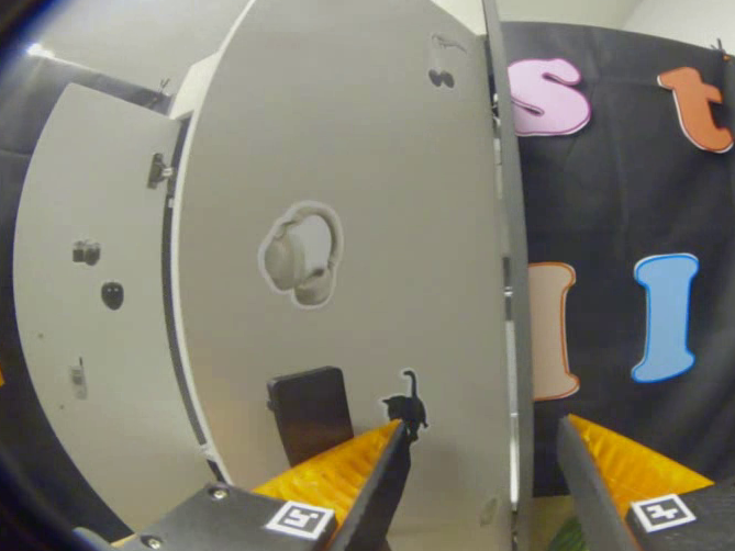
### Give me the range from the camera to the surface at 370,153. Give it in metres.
It's 0.172 metres away.

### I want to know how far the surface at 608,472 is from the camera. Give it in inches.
The camera is 2.9 inches from the surface at 608,472.

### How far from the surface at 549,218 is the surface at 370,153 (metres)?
Looks like 0.541 metres.

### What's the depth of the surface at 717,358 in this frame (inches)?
It's 17.6 inches away.

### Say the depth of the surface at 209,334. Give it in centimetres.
I'd estimate 10.8 centimetres.

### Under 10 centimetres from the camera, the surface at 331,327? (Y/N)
N.

